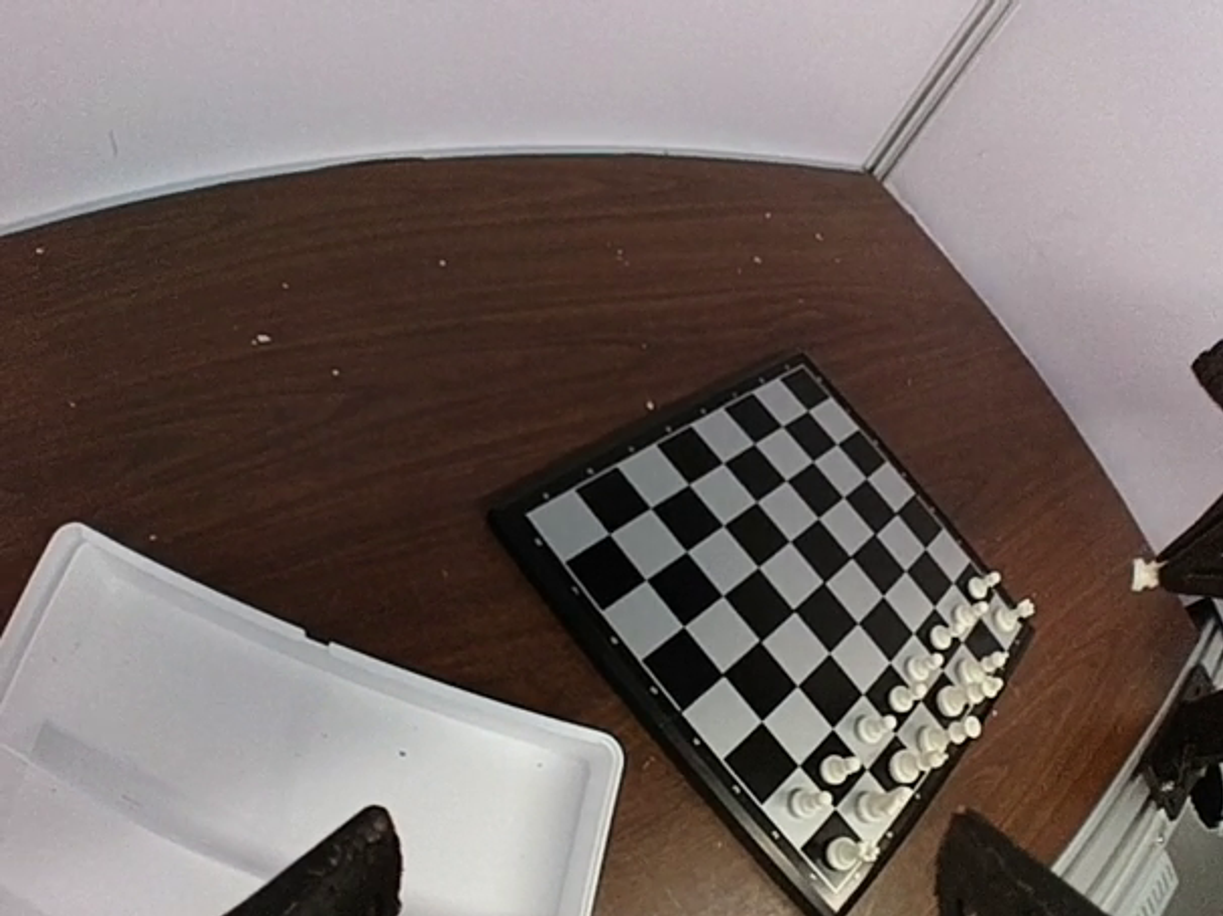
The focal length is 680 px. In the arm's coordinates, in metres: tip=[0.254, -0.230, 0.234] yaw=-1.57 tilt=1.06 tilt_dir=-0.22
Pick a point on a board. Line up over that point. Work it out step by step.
Board: at (747, 563)
Going straight down, the gripper lands at: (491, 880)
Error right in the image ~ 0.125 m
Error up in the image ~ 0.179 m
Image right, in the arm's axes = (cos(yaw), sin(yaw)) = (cos(-1.57), sin(-1.57)) = (0.001, -1.000)
Image up, in the arm's axes = (-sin(yaw), cos(yaw)) = (1.000, 0.001)
Move = error right * image right + error up * image up = 0.125 * (0.001, -1.000) + 0.179 * (1.000, 0.001) = (0.179, -0.125) m
Goal = tip + move = (0.254, -0.230) + (0.179, -0.125) = (0.433, -0.355) m
Distance to move = sqrt(0.179**2 + (-0.125)**2) = 0.218 m
Lined up before the move (within 0.02 m)? 0.218 >= 0.02, so no
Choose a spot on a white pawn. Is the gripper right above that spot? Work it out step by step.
White pawn: at (804, 802)
Going straight down, the gripper lands at: (491, 880)
Error right in the image ~ 0.150 m
Error up in the image ~ 0.044 m
Image right, in the arm's axes = (cos(yaw), sin(yaw)) = (cos(-1.57), sin(-1.57)) = (0.001, -1.000)
Image up, in the arm's axes = (-sin(yaw), cos(yaw)) = (1.000, 0.001)
Move = error right * image right + error up * image up = 0.150 * (0.001, -1.000) + 0.044 * (1.000, 0.001) = (0.044, -0.150) m
Goal = tip + move = (0.254, -0.230) + (0.044, -0.150) = (0.298, -0.380) m
Distance to move = sqrt(0.044**2 + (-0.150)**2) = 0.156 m
Lined up (within 0.02 m)? 0.156 >= 0.02, so no
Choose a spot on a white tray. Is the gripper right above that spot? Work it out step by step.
White tray: at (186, 741)
Going straight down, the gripper lands at: (491, 880)
Error right in the image ~ -0.147 m
Error up in the image ~ 0.036 m
Image right, in the arm's axes = (cos(yaw), sin(yaw)) = (cos(-1.57), sin(-1.57)) = (0.001, -1.000)
Image up, in the arm's axes = (-sin(yaw), cos(yaw)) = (1.000, 0.001)
Move = error right * image right + error up * image up = -0.147 * (0.001, -1.000) + 0.036 * (1.000, 0.001) = (0.036, 0.147) m
Goal = tip + move = (0.254, -0.230) + (0.036, 0.147) = (0.290, -0.083) m
Distance to move = sqrt(0.036**2 + 0.147**2) = 0.151 m
Lined up (within 0.02 m)? 0.151 >= 0.02, so no
